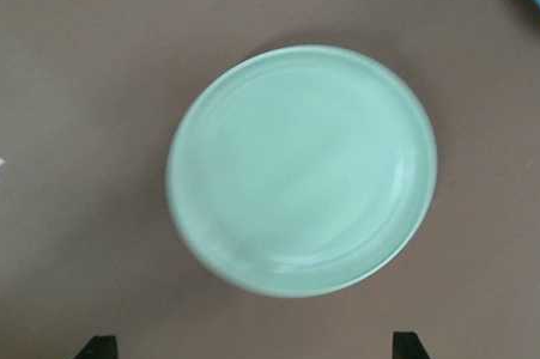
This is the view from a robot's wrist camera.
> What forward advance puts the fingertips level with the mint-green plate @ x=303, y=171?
about 0.205 m
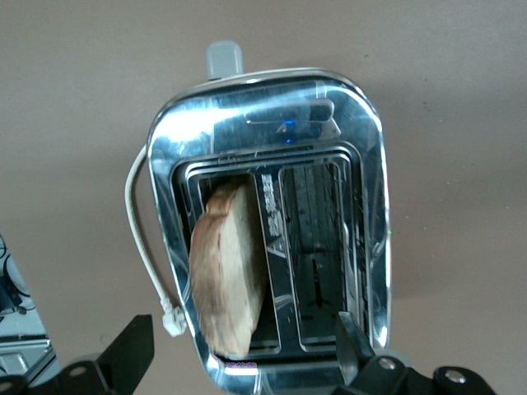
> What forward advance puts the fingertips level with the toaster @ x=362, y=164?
about 0.033 m
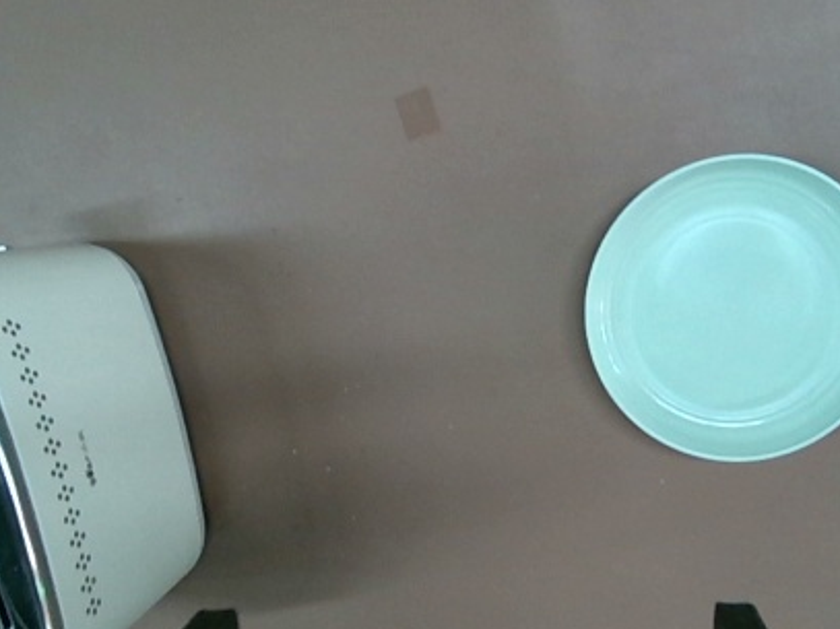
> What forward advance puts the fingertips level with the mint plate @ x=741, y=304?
about 0.371 m
